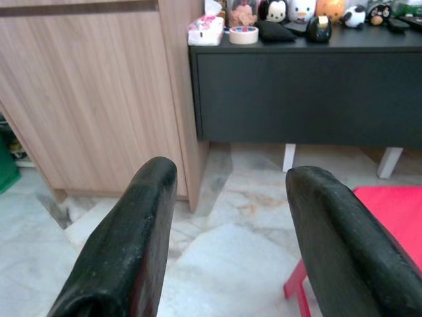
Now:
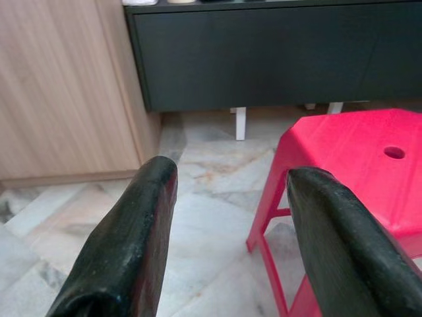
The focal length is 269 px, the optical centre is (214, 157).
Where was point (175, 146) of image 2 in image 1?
[220, 171]
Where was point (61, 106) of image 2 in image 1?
[123, 134]
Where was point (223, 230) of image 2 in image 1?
[261, 269]
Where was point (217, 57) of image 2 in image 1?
[273, 95]
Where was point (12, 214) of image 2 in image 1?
[71, 222]
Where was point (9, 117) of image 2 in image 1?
[79, 139]
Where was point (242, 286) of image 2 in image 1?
out of view
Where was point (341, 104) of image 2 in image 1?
[401, 148]
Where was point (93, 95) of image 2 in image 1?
[153, 128]
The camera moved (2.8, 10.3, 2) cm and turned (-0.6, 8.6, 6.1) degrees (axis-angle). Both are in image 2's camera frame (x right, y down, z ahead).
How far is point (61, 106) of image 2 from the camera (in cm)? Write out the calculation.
In image 1: (123, 134)
Lens distortion: small
With the camera's turn undone = (123, 134) rotated by (0.6, -8.6, -6.1) degrees = (73, 142)
Parallax in y = 142 − 106 = 36 px
Pixels from centre = 142 − 157 = -15 px
Depth = (focal length × move down − pixels from centre × move ahead) / parallax = (269 × 10.3 − (-15) × 2) / 36 = (2770.7 − (-30)) / 36 = 2800.7 / 36 = 77.8 cm
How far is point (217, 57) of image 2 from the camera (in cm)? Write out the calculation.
In image 1: (273, 95)
Lens distortion: small
With the camera's turn undone = (273, 95) rotated by (0.6, -8.6, -6.1) degrees = (225, 90)
Parallax in y = 90 − 57 = 33 px
Pixels from centre = 90 − 157 = -67 px
Depth = (focal length × move down − pixels from centre × move ahead) / parallax = (269 × 10.3 − (-67) × 2) / 33 = (2770.7 − (-134)) / 33 = 2904.7 / 33 = 88.0 cm
